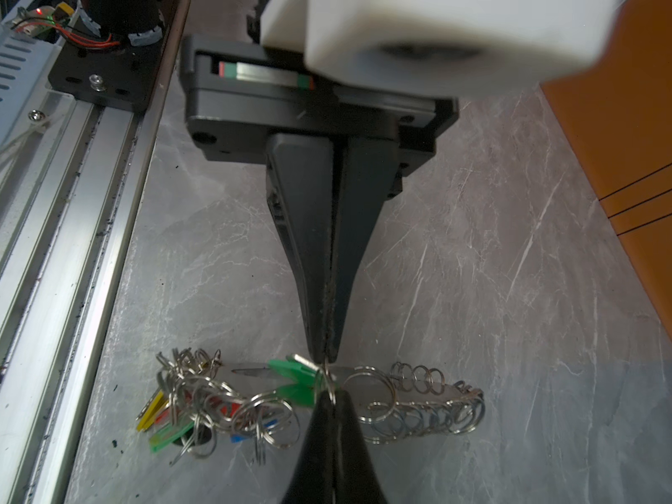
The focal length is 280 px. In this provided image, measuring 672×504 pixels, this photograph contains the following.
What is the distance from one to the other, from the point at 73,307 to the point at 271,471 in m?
0.17

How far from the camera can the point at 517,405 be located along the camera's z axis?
0.28 metres

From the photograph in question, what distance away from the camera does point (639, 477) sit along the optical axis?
0.31 meters

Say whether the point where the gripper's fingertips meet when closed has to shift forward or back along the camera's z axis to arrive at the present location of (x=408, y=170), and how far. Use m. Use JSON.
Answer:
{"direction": "forward", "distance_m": 0.041}

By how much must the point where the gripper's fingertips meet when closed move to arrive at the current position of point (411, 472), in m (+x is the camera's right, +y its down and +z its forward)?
(0.060, 0.112, 0.128)

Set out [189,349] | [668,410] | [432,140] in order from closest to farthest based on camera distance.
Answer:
[432,140] < [189,349] < [668,410]

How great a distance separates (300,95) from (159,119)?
23.8 centimetres

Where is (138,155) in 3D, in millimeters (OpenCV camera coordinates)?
(-170, -78, 241)

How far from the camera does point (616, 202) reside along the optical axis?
1.751ft

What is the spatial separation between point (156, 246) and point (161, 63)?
7.65 inches

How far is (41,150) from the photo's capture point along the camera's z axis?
21.4 cm

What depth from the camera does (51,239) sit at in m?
0.20

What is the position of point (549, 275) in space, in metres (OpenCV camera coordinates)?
(0.287, 0.029, 0.383)

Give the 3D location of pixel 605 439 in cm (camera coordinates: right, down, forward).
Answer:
(28.6, 18.6, 30.9)

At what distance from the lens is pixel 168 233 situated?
0.22m

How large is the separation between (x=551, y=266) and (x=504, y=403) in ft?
0.69

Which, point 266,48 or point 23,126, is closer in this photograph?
point 266,48

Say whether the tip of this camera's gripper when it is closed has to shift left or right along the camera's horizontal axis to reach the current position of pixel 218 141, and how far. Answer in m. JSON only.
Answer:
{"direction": "left", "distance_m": 0.038}

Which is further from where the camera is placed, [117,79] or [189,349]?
[117,79]

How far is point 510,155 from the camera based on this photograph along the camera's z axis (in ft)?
1.53

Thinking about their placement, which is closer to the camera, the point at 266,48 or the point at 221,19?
the point at 266,48

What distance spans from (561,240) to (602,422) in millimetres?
226

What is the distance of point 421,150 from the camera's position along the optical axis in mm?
124

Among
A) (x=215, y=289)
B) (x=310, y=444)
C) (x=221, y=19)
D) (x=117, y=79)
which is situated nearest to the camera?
(x=310, y=444)

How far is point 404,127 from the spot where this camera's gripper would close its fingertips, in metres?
0.10

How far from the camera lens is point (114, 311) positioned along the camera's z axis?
19.3cm

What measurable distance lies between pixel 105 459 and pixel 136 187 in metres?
0.18
